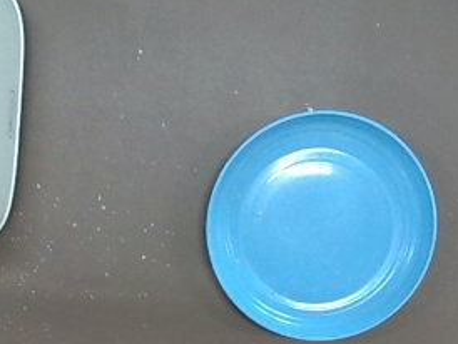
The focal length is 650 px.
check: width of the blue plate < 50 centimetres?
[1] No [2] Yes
[2] Yes
